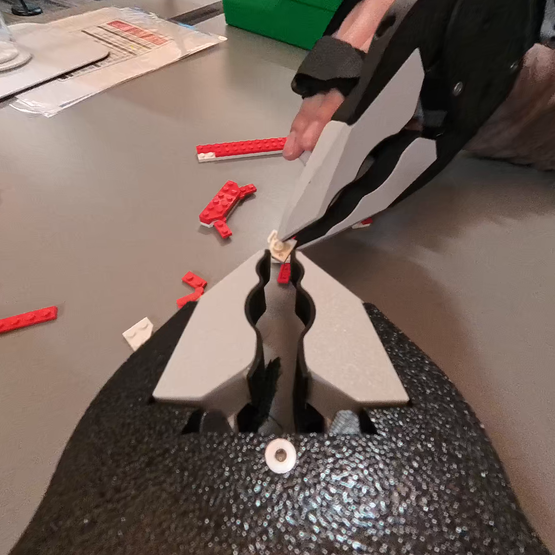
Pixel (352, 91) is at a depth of 11.7 centimeters.
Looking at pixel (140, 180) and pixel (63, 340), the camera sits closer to pixel (63, 340).
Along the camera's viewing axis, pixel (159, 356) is 7.4 centimeters out.
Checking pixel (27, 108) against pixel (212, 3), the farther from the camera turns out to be pixel (212, 3).
